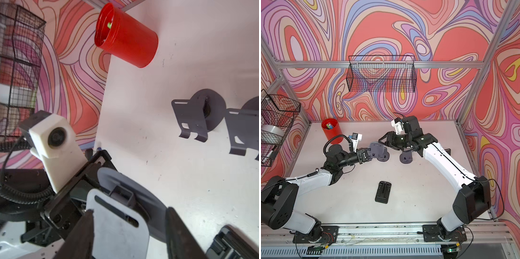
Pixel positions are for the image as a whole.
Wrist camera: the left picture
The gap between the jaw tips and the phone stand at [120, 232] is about 0.03 m.
